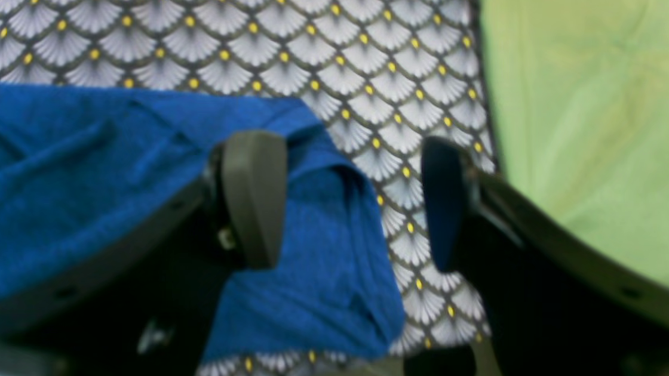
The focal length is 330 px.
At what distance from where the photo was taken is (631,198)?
0.821ft

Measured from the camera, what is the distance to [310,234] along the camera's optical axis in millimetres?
215

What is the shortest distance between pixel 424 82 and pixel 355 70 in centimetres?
5.1

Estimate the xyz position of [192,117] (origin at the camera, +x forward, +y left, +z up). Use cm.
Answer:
(19.9, 8.4, 4.2)

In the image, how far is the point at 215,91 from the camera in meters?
0.211

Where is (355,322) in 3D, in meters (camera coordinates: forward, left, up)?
(0.202, -0.013, -0.082)

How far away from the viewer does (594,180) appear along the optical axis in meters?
0.245

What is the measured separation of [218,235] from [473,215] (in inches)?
2.59

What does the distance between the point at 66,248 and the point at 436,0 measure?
0.950 feet

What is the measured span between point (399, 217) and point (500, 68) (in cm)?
13.4

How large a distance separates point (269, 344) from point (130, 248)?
0.150 metres

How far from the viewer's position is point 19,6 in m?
0.200

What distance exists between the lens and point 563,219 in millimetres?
239

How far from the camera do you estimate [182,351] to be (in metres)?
0.077

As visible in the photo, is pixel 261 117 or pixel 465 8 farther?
pixel 465 8

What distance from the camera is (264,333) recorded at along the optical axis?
195 millimetres

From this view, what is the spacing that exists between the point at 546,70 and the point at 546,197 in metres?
0.099

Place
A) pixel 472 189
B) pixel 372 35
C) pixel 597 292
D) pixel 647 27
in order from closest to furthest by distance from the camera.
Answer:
pixel 597 292 → pixel 472 189 → pixel 372 35 → pixel 647 27

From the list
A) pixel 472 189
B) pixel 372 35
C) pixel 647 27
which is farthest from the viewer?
pixel 647 27

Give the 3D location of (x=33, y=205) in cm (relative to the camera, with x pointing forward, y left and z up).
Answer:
(19.0, 16.7, -0.9)

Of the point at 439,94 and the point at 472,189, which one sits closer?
the point at 472,189

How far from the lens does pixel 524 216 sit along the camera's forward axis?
71mm

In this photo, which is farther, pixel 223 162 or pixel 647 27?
pixel 647 27
